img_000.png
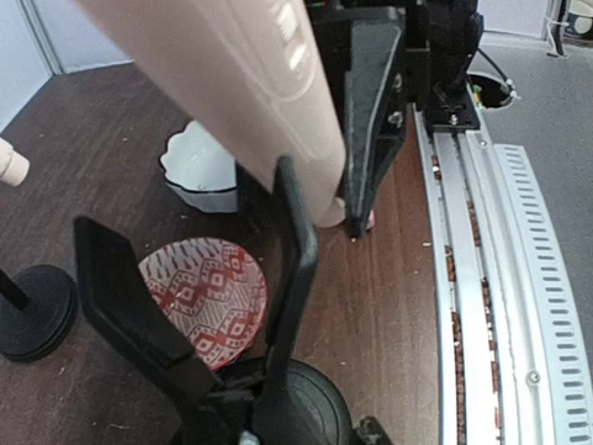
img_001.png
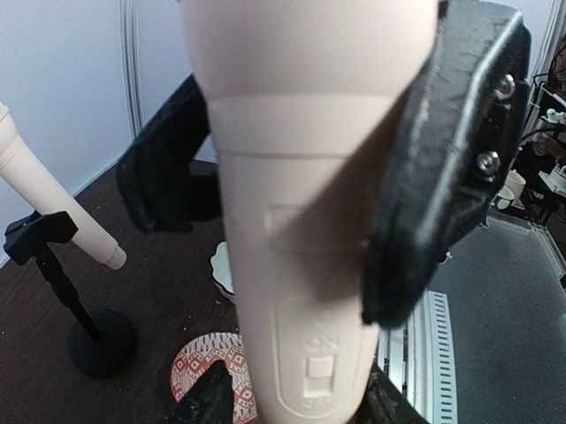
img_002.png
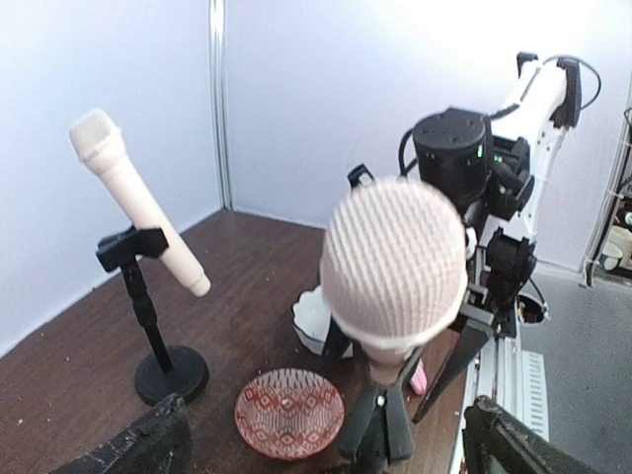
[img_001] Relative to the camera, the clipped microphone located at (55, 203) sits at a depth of 204 mm.
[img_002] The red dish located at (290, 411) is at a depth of 369 mm.
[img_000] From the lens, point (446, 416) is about 266 mm away.
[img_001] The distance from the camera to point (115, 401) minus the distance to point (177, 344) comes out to -82 mm.
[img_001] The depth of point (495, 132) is 66 mm.
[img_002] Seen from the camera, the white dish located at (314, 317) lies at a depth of 515 mm.
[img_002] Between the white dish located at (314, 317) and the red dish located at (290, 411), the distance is 173 mm.
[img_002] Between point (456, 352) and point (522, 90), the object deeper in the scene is point (522, 90).
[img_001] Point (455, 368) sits 366 mm from the camera.
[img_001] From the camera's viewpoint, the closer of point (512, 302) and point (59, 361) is point (59, 361).
